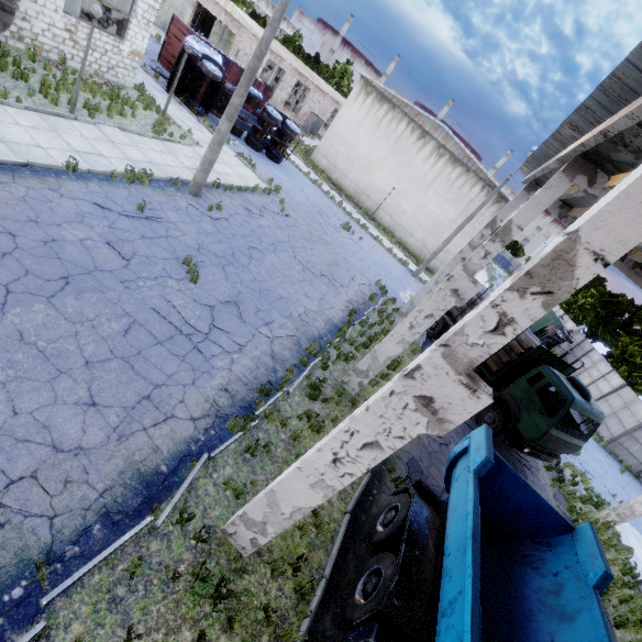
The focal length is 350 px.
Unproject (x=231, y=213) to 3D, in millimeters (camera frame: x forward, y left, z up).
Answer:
(14961, 3823, 4535)

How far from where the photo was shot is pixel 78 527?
466 centimetres

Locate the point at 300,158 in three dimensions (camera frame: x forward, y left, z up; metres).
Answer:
(31.73, 1.86, 14.41)

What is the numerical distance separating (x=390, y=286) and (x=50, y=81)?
17.9m

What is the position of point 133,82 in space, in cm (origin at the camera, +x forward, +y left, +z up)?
(1818, 967, 1222)

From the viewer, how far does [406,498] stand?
295 inches

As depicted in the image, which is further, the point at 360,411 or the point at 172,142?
the point at 172,142

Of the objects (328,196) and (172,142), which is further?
(328,196)

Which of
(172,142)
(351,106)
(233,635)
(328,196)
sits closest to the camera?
(233,635)

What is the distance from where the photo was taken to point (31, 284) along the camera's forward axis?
6.86 m

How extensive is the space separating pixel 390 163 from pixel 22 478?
105ft

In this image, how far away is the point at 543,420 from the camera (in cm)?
1308

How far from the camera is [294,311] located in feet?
40.8

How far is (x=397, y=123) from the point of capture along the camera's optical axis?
29.7 metres

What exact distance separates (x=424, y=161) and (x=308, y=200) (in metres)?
12.1

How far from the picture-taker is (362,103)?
99.6ft

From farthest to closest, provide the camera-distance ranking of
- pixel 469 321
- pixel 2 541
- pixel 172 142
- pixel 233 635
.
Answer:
1. pixel 172 142
2. pixel 233 635
3. pixel 2 541
4. pixel 469 321

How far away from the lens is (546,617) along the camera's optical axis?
5925 mm

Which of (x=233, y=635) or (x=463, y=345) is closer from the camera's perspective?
(x=463, y=345)

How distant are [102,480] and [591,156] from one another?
10.6 meters

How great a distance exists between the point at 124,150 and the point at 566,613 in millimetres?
17655

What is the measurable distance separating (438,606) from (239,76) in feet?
103

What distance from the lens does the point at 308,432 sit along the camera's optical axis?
342 inches
